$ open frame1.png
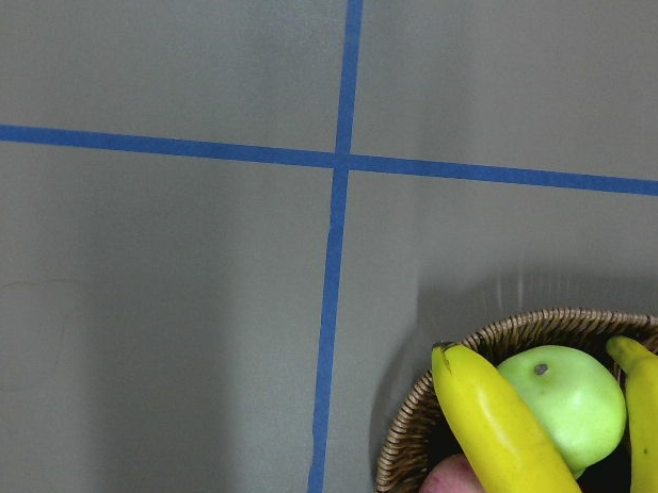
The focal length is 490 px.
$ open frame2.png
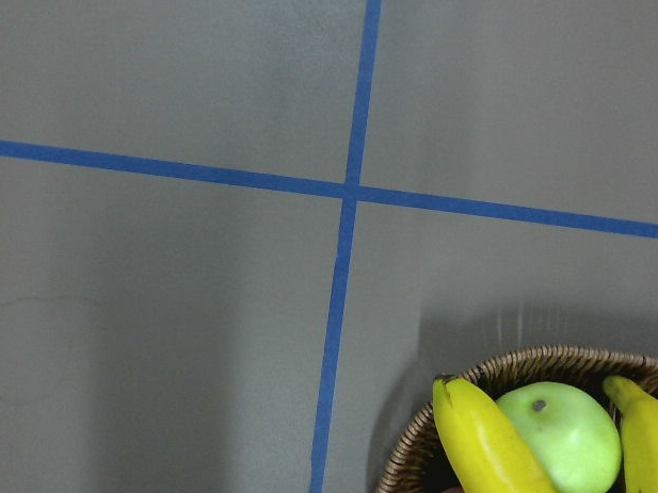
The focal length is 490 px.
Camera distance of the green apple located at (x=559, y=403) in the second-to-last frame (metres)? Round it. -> about 0.27 meters
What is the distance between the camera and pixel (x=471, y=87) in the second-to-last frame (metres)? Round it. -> about 0.32 meters
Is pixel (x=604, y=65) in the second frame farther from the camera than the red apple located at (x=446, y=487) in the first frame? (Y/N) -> Y
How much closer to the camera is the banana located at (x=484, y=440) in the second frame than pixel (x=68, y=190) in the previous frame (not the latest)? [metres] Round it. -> 0.06 meters
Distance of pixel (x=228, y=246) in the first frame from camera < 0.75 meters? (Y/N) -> Y
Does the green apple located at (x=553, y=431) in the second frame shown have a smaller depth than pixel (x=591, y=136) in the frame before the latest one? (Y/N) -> Y
